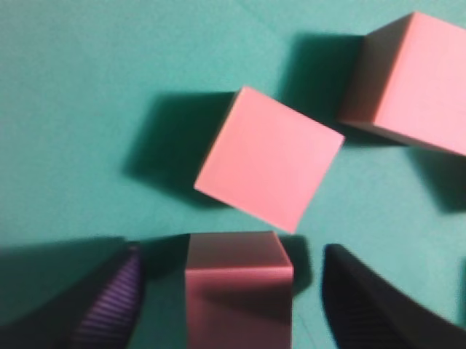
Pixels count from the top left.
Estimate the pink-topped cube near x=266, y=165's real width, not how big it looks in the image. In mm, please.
30 mm.
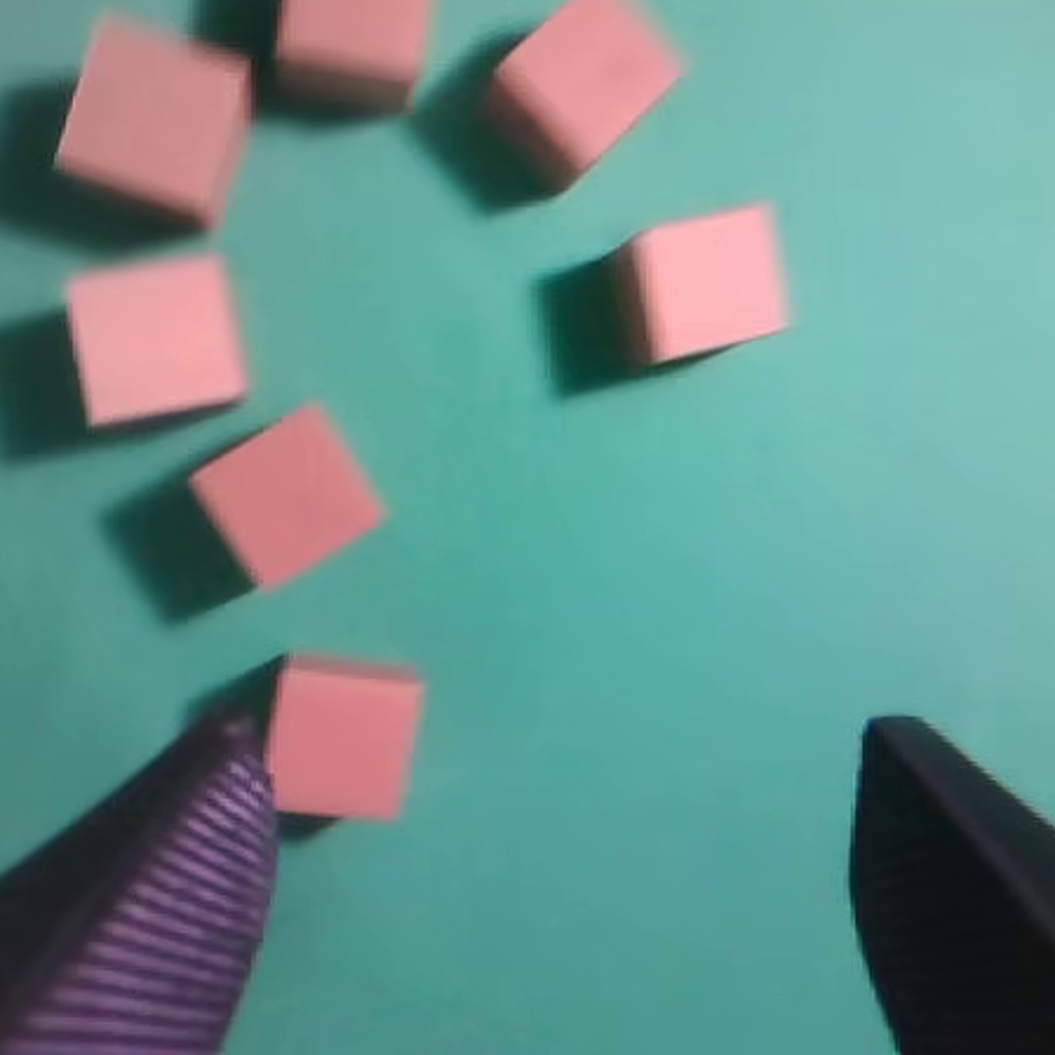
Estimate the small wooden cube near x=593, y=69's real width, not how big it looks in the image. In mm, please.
44 mm.
